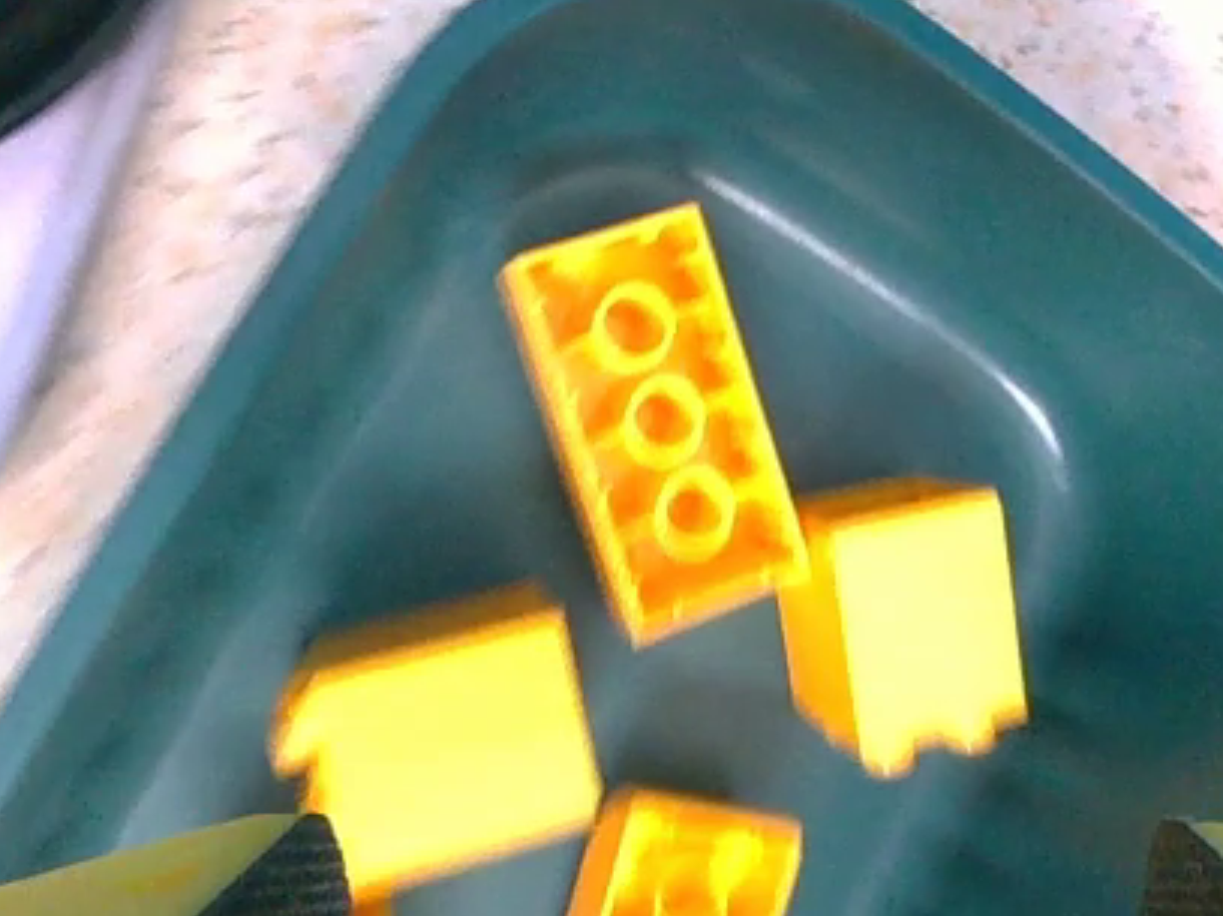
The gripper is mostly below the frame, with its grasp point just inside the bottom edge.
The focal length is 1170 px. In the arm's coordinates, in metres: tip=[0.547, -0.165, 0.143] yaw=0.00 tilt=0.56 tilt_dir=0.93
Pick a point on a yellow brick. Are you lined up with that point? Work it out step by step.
Yellow brick: at (902, 647)
Going straight down, the gripper lands at: (540, 662)
Offset right in the image ≈ 0.060 m
Offset up in the image ≈ -0.002 m
Image right, in the arm's axes = (cos(yaw), sin(yaw)) = (cos(0.00), sin(0.00)) = (1.000, 0.000)
Image up, in the arm's axes = (-sin(yaw), cos(yaw)) = (0.000, 1.000)
Move = offset right · image right + offset up · image up = 0.060 · (1.000, 0.000) + (-0.002) · (0.000, 1.000) = (0.060, -0.002) m
Goal = tip + move = (0.547, -0.165) + (0.060, -0.002) = (0.607, -0.167) m
Distance to move = √(0.060² + (-0.002)²) = 0.060 m
Lined up (within 0.02 m)? 0.060 ≥ 0.02, so no
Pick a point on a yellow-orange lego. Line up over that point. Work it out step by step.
Yellow-orange lego: at (623, 319)
Going straight down, the gripper lands at: (540, 662)
Offset right in the image ≈ 0.015 m
Offset up in the image ≈ 0.053 m
Image right, in the arm's axes = (cos(yaw), sin(yaw)) = (cos(0.00), sin(0.00)) = (1.000, 0.000)
Image up, in the arm's axes = (-sin(yaw), cos(yaw)) = (0.000, 1.000)
Move = offset right · image right + offset up · image up = 0.015 · (1.000, 0.000) + 0.053 · (0.000, 1.000) = (0.015, 0.053) m
Goal = tip + move = (0.547, -0.165) + (0.015, 0.053) = (0.562, -0.112) m
Distance to move = √(0.015² + 0.053²) = 0.055 m
Lined up before moving (within 0.02 m)? 0.055 ≥ 0.02, so no
